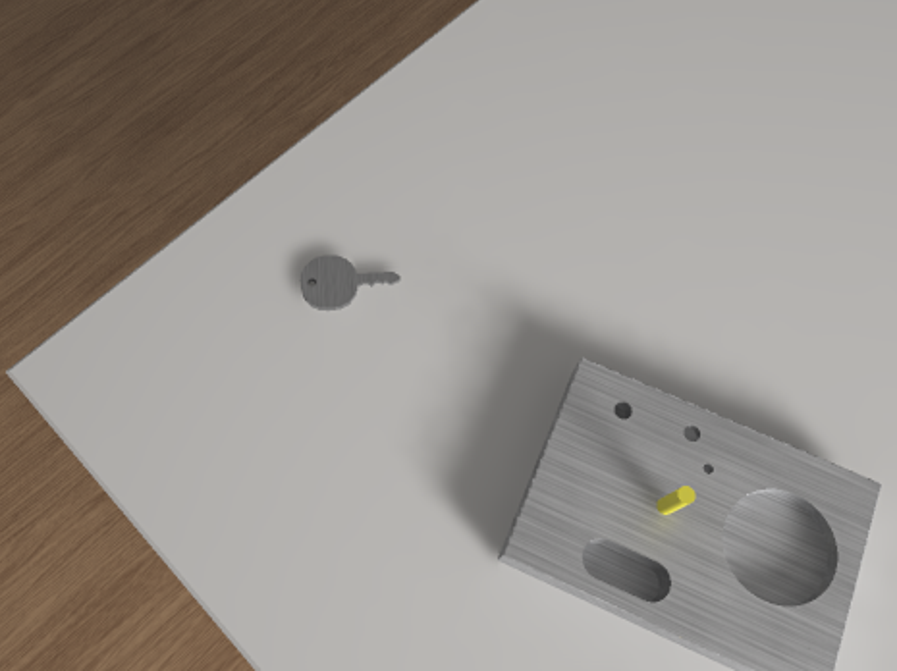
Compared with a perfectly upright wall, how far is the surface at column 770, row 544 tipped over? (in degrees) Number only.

90

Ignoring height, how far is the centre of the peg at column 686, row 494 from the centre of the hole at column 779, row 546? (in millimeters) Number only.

46

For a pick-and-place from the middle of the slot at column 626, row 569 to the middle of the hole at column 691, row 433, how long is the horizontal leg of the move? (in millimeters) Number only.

63

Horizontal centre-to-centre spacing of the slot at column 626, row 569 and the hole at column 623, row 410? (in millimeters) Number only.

64

